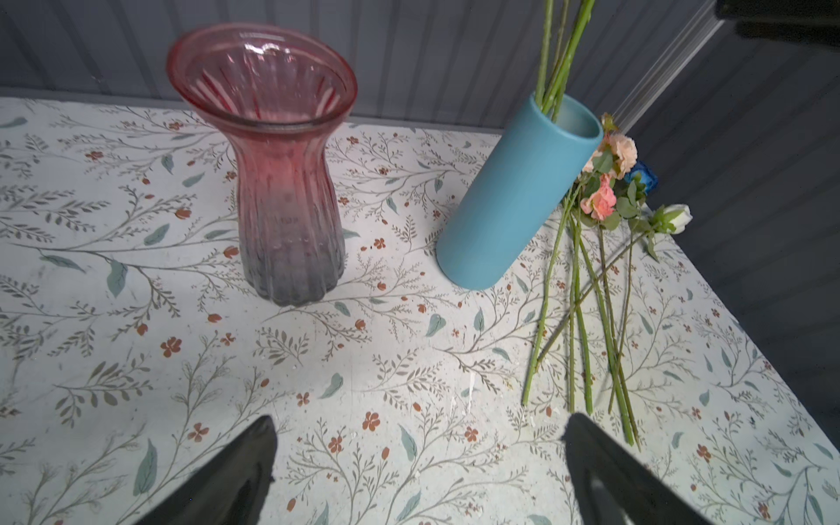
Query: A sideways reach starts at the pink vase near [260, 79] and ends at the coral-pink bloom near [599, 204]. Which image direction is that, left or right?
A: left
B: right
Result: B
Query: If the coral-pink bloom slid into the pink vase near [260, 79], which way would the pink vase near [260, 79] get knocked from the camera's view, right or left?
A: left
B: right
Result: A
